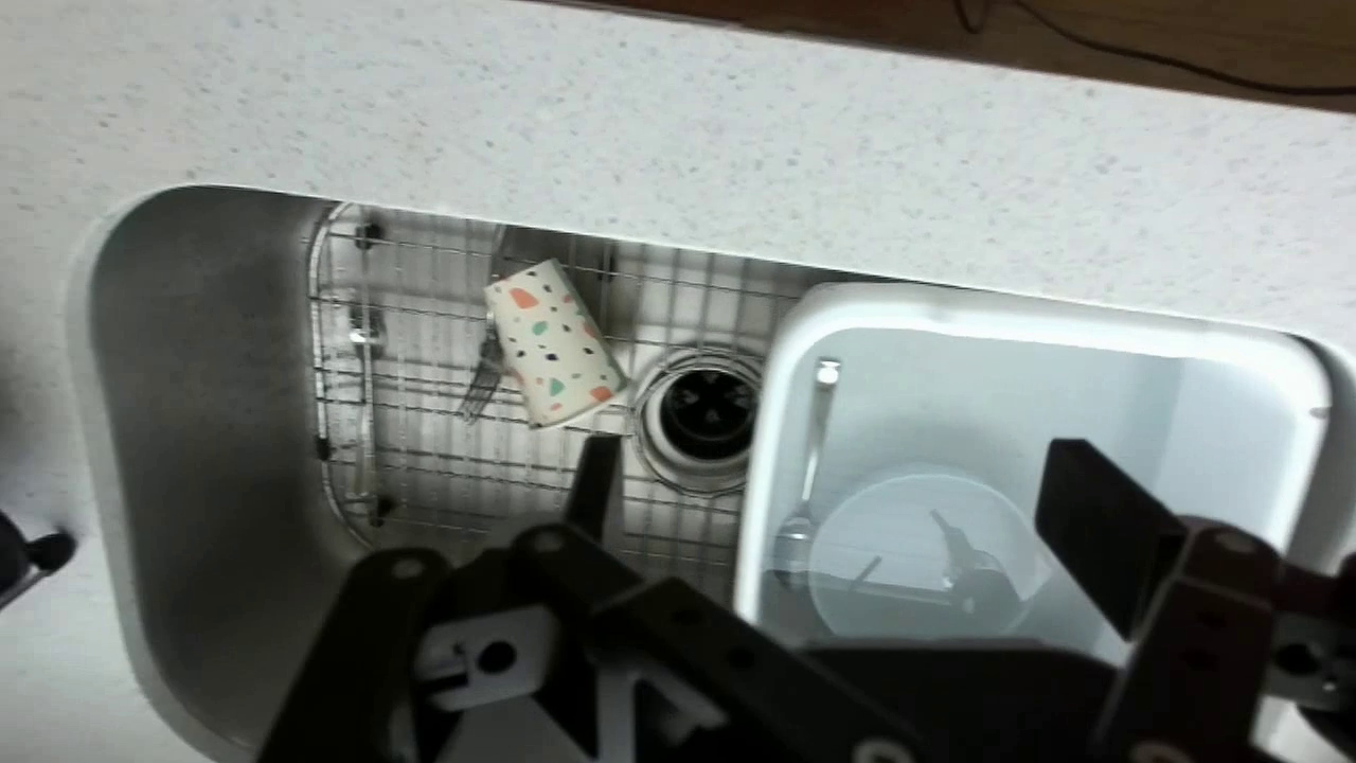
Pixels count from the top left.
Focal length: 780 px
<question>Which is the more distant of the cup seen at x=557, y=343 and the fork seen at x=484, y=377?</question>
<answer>the fork</answer>
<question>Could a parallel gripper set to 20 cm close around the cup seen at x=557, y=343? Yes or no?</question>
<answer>yes</answer>
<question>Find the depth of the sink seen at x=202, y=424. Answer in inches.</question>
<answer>approx. 21.3 in</answer>
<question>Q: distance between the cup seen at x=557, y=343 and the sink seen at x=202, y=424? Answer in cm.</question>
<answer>approx. 25.1 cm</answer>
